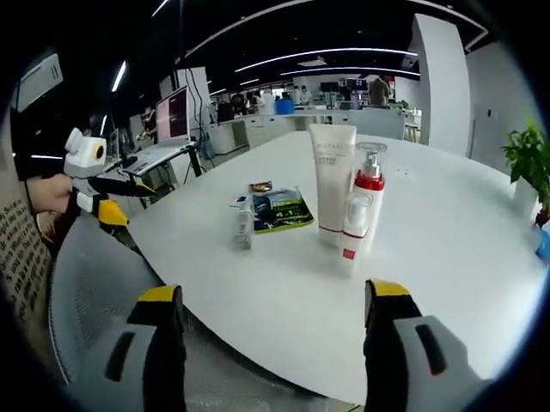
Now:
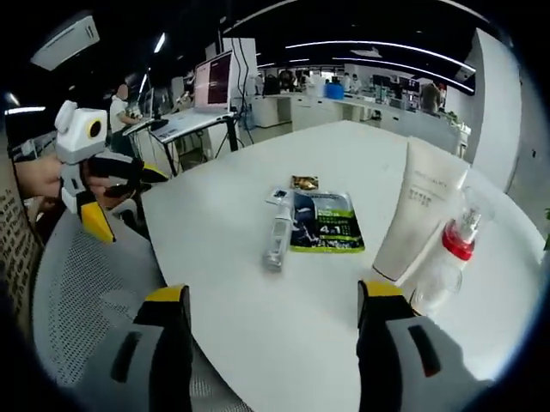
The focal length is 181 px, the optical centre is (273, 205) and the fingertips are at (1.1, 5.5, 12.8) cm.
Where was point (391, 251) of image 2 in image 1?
[325, 207]
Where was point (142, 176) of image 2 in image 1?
[135, 192]
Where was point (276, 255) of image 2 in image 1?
[242, 234]
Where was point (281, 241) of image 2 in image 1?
[245, 226]
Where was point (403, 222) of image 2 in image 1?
[323, 183]
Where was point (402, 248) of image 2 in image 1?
[331, 202]
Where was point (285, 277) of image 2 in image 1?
[254, 252]
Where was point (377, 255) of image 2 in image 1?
[318, 216]
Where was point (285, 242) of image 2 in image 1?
[249, 226]
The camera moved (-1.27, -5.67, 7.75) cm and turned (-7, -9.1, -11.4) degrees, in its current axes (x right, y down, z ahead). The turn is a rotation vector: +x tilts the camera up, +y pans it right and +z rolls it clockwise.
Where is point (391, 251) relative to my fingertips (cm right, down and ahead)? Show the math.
Same point in image 1: (325, 207)
Lens distortion: too large to triangulate
Depth ≈ 15.8 cm
Right of the camera ≈ 12.5 cm
Down from the camera ≈ 4.9 cm
From the fingertips = (right, down, depth) − fingertips = (12.5, 4.9, 15.8) − (1.1, 5.5, 12.8) = (11.4, -0.6, 3.0) cm
Between the fingers? no
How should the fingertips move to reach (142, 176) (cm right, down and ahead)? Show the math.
Same point in image 1: (135, 192)
Lens distortion: too large to triangulate
Depth ≈ 21.9 cm
Right of the camera ≈ -19.8 cm
Down from the camera ≈ -4.3 cm
From the fingertips = (right, down, depth) − fingertips = (-19.8, -4.3, 21.9) − (1.1, 5.5, 12.8) = (-20.9, -9.8, 9.1) cm
Between the fingers? no
